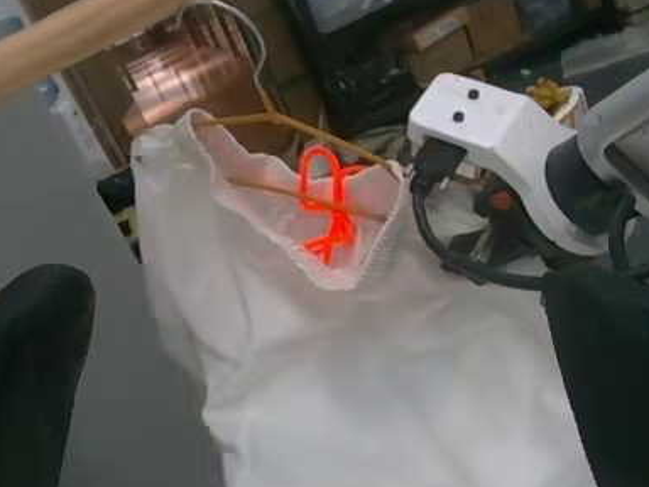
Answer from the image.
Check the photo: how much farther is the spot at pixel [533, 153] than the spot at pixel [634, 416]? About 24.0 centimeters
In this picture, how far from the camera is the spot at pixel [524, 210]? About 33.1 centimeters
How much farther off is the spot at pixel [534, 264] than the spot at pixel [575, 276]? About 25.3 centimeters
